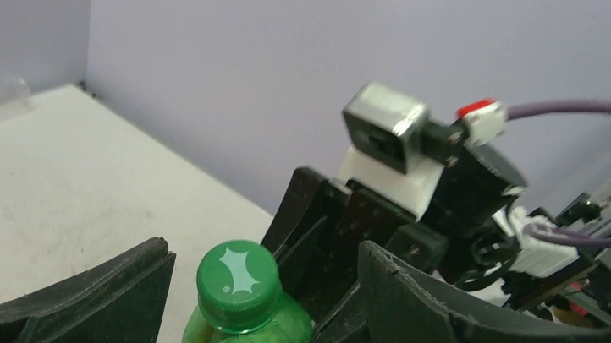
The horizontal offset in the image from the tool tip to the bottle at x=248, y=330 is 0.004 m left.
